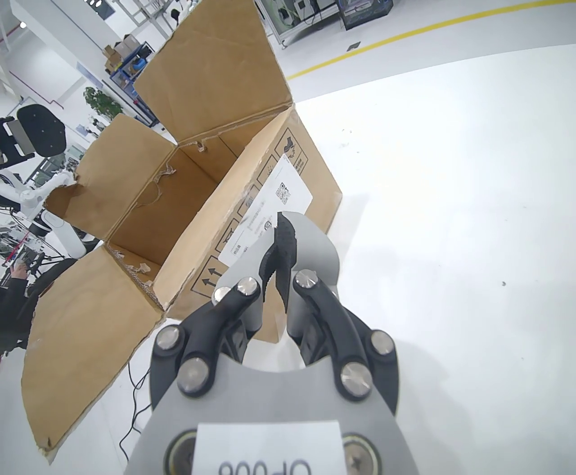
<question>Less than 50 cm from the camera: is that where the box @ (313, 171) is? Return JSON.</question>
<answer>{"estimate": true}</answer>
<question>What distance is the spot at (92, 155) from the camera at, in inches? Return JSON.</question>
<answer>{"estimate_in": 14.6}</answer>
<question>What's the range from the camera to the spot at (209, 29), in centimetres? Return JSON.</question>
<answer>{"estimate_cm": 20.6}</answer>
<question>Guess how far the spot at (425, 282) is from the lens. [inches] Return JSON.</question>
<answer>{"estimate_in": 8.5}</answer>
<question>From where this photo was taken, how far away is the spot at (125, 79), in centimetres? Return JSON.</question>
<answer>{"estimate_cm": 467.3}</answer>
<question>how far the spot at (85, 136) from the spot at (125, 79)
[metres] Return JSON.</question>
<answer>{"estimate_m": 2.255}</answer>
